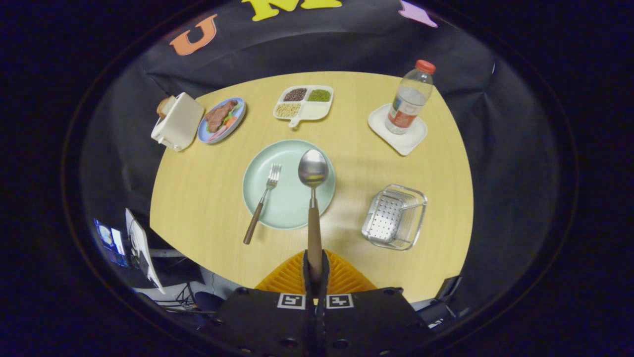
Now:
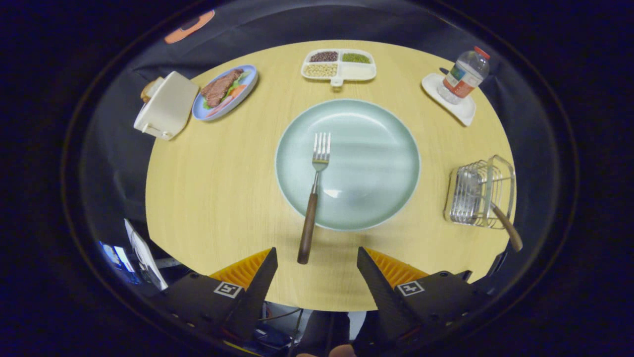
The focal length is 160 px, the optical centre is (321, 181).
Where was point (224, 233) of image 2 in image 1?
[209, 224]
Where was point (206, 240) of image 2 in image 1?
[197, 229]
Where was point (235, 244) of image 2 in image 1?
[214, 232]
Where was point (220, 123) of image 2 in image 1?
[216, 146]
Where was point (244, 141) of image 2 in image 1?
[230, 164]
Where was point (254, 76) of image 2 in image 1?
[243, 109]
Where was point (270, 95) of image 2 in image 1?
[251, 130]
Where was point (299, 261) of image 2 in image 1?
[245, 243]
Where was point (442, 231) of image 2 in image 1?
[359, 245]
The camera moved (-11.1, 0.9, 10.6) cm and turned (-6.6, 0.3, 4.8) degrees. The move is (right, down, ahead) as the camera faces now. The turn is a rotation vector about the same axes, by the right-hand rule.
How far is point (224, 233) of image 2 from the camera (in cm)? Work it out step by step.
Match in image 1: (209, 224)
Lens distortion: too large to triangulate
Estimated depth ≈ 23.1 cm
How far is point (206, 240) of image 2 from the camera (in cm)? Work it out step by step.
Match in image 1: (197, 229)
Lens distortion: too large to triangulate
Estimated depth ≈ 23.4 cm
